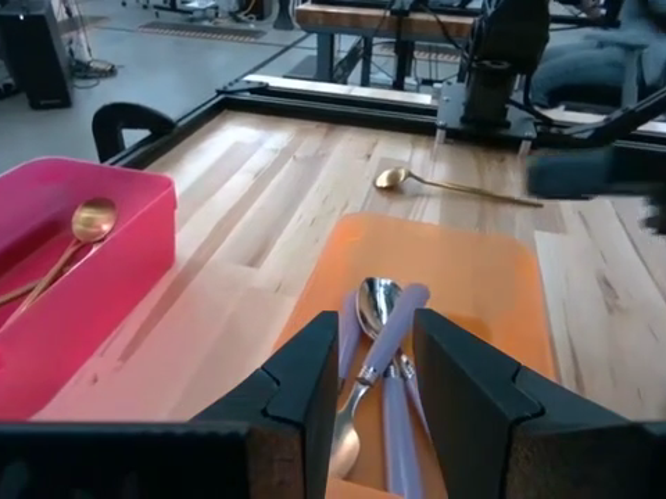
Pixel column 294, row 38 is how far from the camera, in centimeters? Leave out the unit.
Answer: 484.5
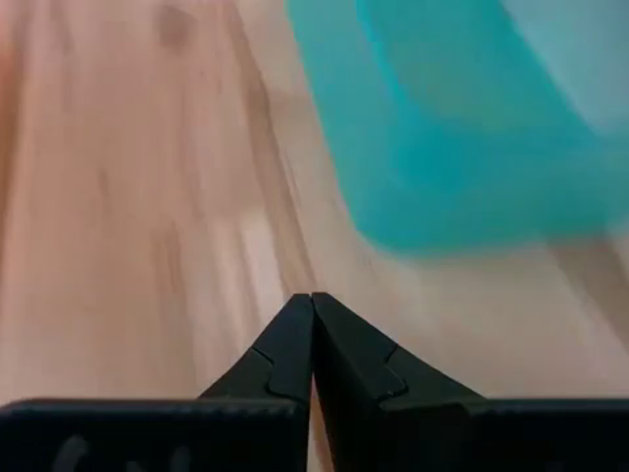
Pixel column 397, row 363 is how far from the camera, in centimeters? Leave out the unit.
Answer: 6.9
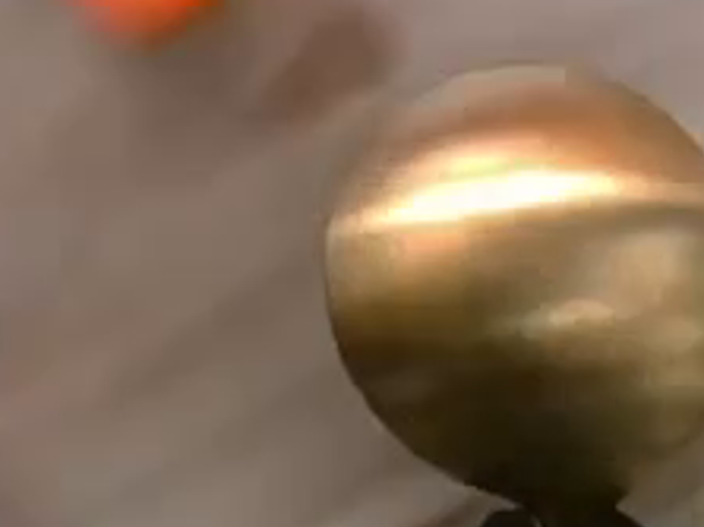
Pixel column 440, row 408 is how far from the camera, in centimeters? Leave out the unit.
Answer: 8.8
